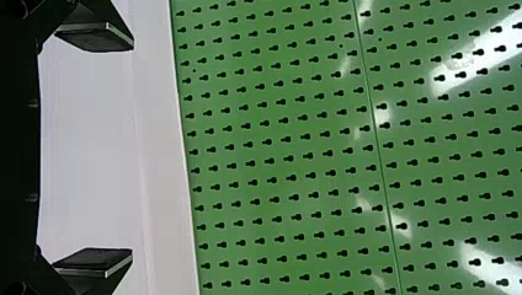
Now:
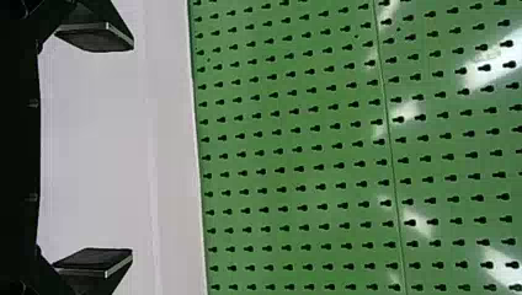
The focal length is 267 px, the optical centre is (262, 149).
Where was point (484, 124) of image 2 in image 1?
[464, 128]
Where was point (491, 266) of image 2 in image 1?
[479, 263]
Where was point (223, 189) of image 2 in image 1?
[214, 203]
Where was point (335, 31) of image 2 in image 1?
[320, 40]
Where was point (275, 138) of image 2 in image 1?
[265, 147]
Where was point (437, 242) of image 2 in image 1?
[428, 244]
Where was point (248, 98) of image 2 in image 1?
[236, 109]
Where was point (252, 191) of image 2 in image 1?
[245, 202]
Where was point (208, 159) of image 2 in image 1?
[197, 172]
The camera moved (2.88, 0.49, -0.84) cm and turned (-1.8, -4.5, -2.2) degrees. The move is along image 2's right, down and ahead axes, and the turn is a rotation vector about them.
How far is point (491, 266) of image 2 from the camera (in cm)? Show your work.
Same point in image 1: (479, 263)
Lens distortion: small
Corrected for the turn = (479, 263) rotated by (1.8, 4.5, 2.2) degrees = (508, 270)
Shift in x = 508 - 491 = 17 px
Pixels from centre = 508 - 262 = 246 px
Depth = (focal length · move right - pixels from centre · move ahead) / shift = (267 · 2.88 - 246 · (-0.84)) / 17 = (768.96 - (-206.64)) / 17 = 975.6 / 17 = 57.4 cm
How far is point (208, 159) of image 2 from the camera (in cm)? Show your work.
Same point in image 1: (197, 172)
Lens distortion: small
Corrected for the turn = (197, 172) rotated by (1.8, 4.5, 2.2) degrees = (218, 161)
Shift in x = 218 - 208 = 10 px
Pixels from centre = 218 - 262 = -44 px
Depth = (focal length · move right - pixels from centre · move ahead) / shift = (267 · 2.88 - (-44) · (-0.84)) / 10 = (768.96 - 36.96) / 10 = 732 / 10 = 73.2 cm
